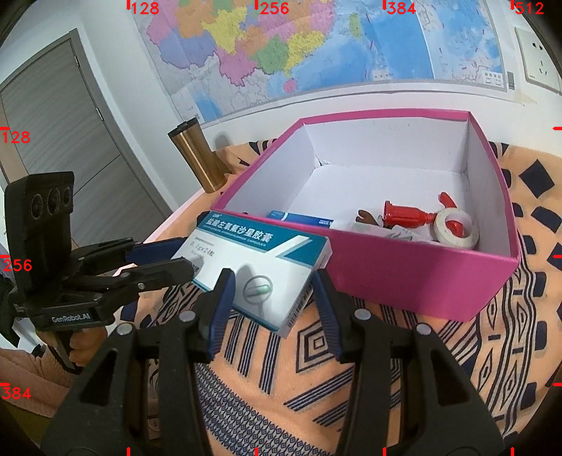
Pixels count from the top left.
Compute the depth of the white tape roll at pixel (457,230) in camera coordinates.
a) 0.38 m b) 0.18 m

b) 0.18 m

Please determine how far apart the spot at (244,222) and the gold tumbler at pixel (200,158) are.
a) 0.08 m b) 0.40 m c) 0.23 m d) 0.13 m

b) 0.40 m

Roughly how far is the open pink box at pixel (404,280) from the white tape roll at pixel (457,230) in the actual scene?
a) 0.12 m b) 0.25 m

a) 0.12 m

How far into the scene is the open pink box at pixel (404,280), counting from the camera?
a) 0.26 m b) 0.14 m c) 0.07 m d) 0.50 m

b) 0.14 m

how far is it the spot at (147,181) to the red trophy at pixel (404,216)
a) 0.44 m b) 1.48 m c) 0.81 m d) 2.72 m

b) 1.48 m

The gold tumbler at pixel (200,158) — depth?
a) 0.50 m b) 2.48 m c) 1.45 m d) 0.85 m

a) 0.50 m

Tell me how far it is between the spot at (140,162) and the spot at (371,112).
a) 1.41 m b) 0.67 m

a) 1.41 m

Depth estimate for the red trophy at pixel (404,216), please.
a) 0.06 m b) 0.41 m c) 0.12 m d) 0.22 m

d) 0.22 m

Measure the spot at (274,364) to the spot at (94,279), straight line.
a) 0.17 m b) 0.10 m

a) 0.17 m

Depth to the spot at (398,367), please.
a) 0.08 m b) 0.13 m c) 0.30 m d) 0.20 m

b) 0.13 m

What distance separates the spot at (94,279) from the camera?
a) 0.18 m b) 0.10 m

b) 0.10 m

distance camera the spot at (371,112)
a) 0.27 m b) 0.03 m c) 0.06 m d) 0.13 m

a) 0.27 m

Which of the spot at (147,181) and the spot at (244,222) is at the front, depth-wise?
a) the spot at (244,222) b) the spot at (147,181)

a) the spot at (244,222)

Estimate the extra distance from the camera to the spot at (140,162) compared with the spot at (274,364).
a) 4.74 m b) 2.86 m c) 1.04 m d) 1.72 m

c) 1.04 m

